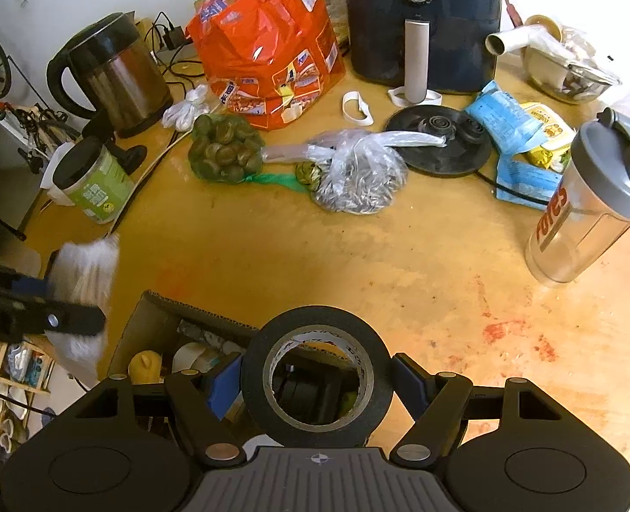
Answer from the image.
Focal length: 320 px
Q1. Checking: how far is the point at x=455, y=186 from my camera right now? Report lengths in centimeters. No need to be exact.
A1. That's 38 centimeters.

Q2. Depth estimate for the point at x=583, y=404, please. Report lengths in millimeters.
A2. About 224 millimeters.

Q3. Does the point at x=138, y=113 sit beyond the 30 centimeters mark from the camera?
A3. Yep.

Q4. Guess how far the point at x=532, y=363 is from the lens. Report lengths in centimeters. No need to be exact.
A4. I'd estimate 26 centimeters.

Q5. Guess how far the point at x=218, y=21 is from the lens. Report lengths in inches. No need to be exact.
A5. About 11 inches from the camera.

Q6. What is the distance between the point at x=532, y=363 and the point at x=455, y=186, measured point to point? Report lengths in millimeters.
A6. That's roughly 231 millimeters.

